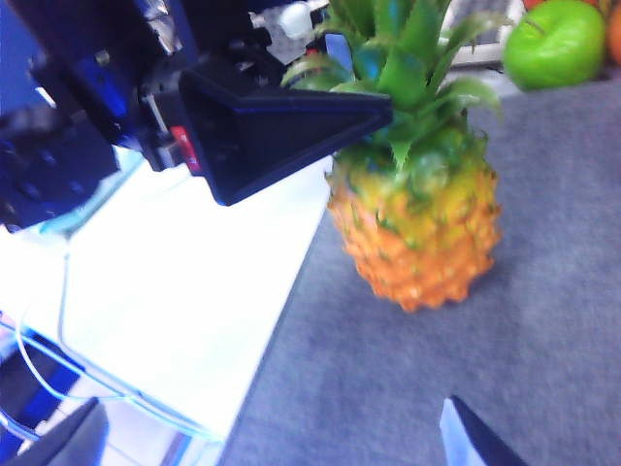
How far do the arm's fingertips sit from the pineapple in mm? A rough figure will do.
136 mm

